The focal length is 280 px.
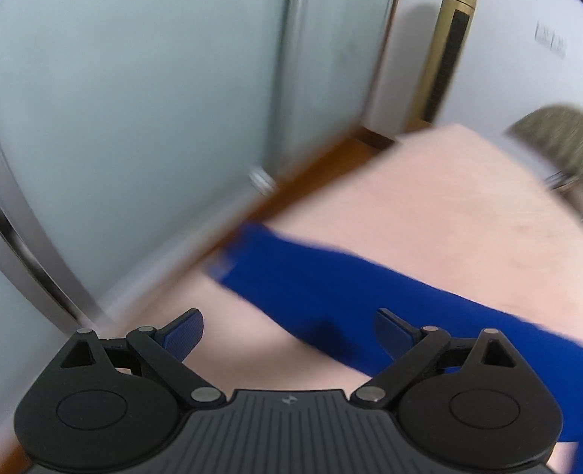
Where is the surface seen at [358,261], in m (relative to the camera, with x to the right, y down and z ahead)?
(0.057, 0.021, 0.238)

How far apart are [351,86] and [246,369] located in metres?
1.172

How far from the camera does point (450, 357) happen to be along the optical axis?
0.083 m

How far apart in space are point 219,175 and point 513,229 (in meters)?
0.658

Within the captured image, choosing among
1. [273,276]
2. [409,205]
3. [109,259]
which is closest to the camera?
[273,276]

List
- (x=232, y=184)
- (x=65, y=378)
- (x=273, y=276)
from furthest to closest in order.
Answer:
1. (x=232, y=184)
2. (x=273, y=276)
3. (x=65, y=378)

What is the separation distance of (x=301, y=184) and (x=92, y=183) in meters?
0.749

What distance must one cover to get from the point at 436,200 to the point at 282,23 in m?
0.586

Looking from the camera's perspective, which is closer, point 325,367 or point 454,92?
point 325,367

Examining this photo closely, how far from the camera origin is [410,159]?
376 mm

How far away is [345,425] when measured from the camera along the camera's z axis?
4.9 centimetres

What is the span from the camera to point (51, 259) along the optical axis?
37.2cm

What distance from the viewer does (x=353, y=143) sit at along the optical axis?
1368mm

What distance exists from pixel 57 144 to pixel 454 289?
0.555 metres

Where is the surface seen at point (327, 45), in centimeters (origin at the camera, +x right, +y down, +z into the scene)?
(11.7, -61.6, 75.0)

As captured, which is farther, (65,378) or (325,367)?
(325,367)

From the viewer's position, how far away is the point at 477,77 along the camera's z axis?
0.945m

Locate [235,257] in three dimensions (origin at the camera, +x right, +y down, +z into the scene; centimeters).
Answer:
(-4.7, 1.7, 23.3)

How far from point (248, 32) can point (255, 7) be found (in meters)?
0.066

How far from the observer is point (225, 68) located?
1.710 ft

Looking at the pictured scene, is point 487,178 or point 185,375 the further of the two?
point 487,178

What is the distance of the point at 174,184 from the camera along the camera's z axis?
58.5 centimetres

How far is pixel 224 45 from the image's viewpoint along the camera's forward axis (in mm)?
481
